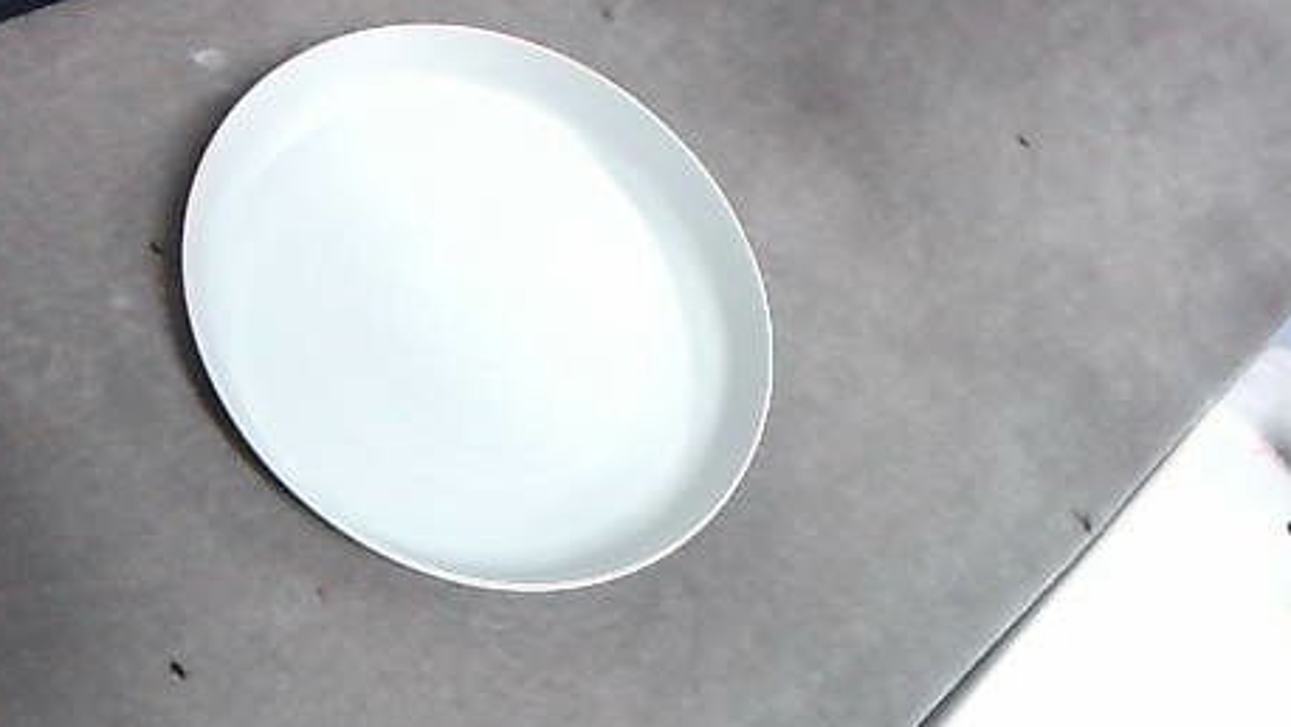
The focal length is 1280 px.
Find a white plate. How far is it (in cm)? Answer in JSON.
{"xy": [480, 314], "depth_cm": 39.9}
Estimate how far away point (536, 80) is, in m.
0.425
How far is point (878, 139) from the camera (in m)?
0.492
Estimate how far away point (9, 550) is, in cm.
32.9
